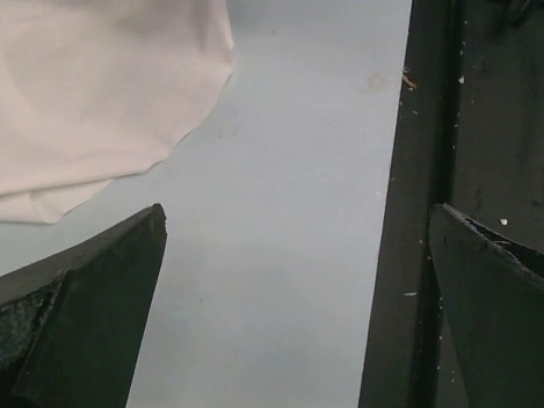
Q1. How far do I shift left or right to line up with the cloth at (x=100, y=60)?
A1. Left 0.120 m.

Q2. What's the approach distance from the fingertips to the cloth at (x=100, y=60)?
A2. 0.143 m.

